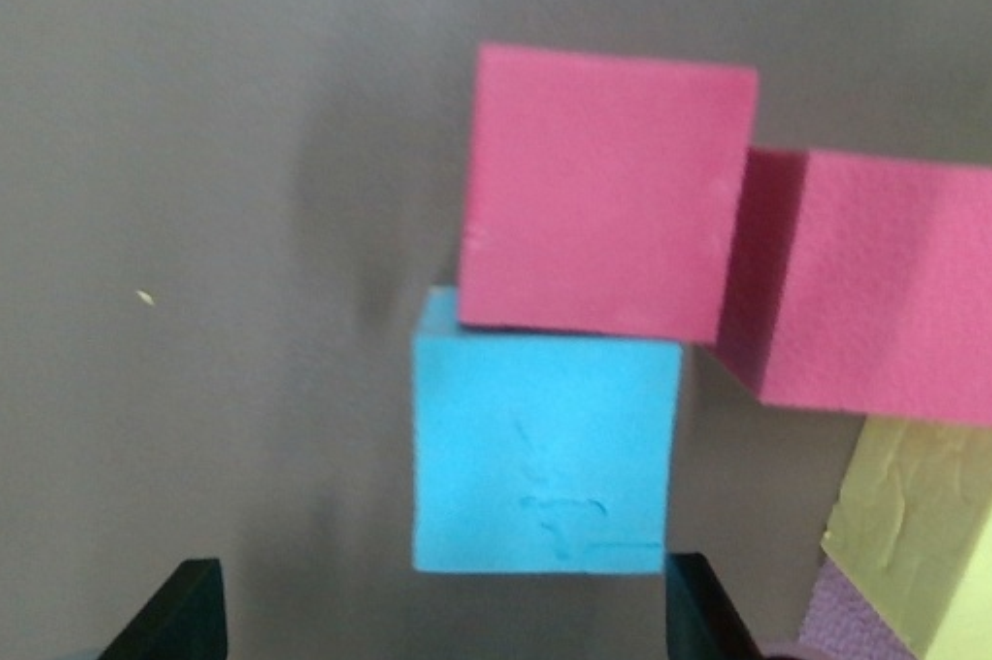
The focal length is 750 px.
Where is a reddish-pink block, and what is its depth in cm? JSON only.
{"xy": [604, 160], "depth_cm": 15.3}
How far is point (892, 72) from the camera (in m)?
0.213
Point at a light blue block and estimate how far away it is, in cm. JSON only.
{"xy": [540, 431], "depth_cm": 16.0}
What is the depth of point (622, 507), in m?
0.163
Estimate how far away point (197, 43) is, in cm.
20.5
